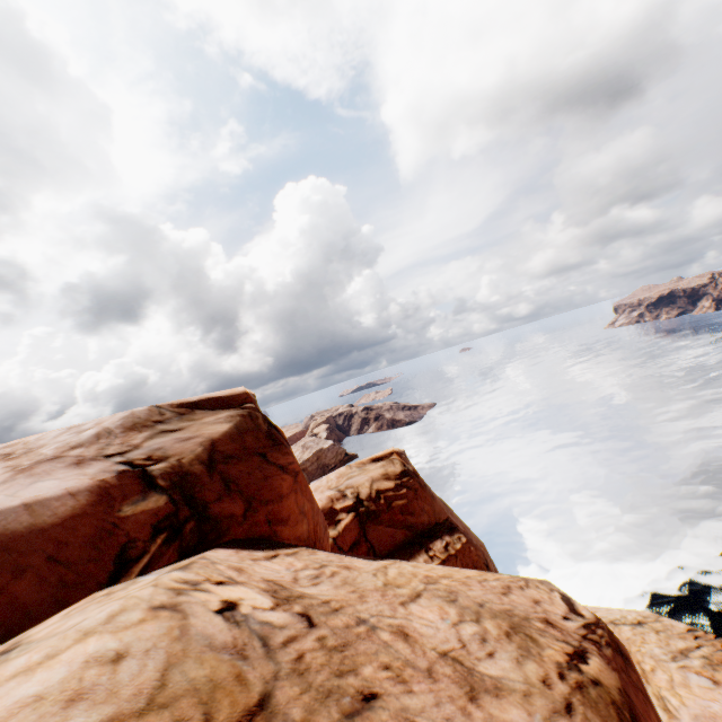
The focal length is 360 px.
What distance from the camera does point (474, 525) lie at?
51.6 m

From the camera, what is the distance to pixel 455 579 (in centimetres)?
762

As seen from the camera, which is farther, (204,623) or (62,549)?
(62,549)

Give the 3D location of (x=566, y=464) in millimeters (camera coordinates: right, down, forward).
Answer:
(34486, 17290, 60469)

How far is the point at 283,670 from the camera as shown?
394 cm

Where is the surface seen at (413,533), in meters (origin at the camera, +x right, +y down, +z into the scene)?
(3.49, 11.45, 24.03)

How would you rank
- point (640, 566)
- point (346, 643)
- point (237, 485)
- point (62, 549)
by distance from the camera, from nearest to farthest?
point (346, 643) < point (62, 549) < point (237, 485) < point (640, 566)

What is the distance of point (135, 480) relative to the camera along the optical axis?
7.52 metres

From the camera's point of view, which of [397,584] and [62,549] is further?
[397,584]

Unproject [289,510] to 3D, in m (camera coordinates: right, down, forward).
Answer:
(-1.94, 4.05, 9.78)

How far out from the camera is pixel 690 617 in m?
28.8

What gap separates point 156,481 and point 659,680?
15.3 m

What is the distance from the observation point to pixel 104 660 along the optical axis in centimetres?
336

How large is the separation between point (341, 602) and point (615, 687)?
418 centimetres

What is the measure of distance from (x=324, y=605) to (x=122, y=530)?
3.84 m

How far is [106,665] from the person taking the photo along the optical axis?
3.32m

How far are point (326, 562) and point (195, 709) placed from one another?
14.7 feet

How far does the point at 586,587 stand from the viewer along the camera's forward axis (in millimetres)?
34938

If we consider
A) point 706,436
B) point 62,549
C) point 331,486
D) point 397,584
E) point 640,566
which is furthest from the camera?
point 706,436

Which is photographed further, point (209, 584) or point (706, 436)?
point (706, 436)

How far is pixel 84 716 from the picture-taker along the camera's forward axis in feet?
9.21

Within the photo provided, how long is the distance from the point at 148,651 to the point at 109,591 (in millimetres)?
2122

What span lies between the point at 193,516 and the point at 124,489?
1433mm
